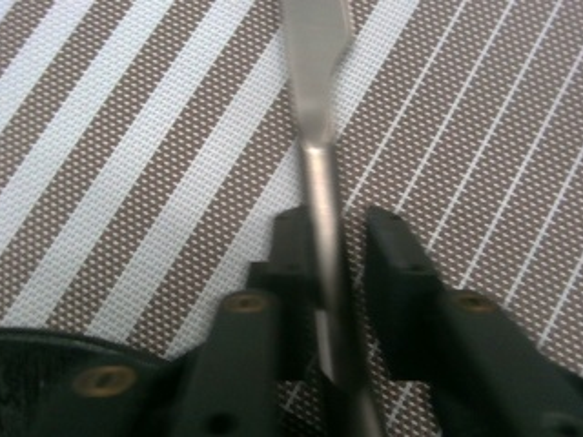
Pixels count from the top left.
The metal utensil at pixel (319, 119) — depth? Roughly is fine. 0.11 m
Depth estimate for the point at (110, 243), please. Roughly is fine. 0.11 m
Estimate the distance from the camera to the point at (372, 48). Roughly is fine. 0.12 m
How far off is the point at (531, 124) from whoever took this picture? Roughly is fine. 0.11 m
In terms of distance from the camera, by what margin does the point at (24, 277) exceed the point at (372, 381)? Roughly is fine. 0.03 m
